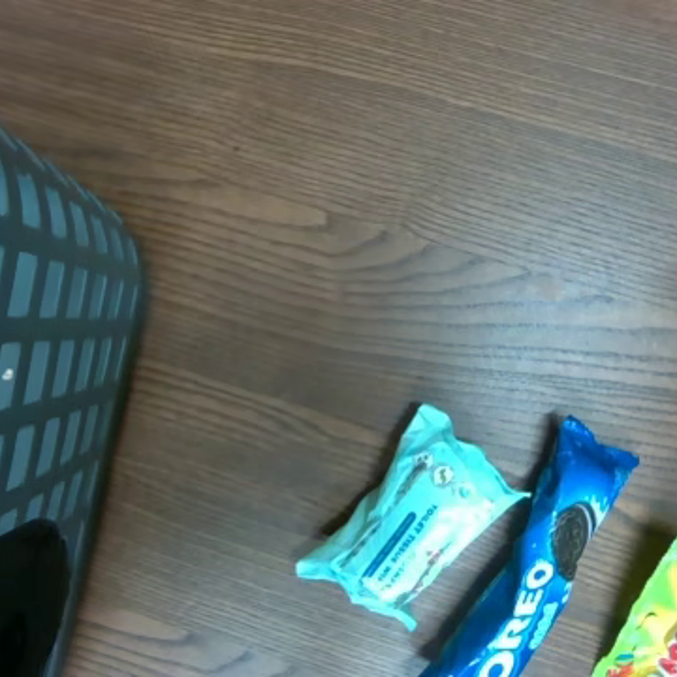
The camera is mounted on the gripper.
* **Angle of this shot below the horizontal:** 83 degrees
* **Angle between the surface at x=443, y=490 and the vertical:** 76 degrees
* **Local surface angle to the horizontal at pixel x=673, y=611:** 22 degrees
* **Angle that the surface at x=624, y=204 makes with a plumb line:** 90 degrees
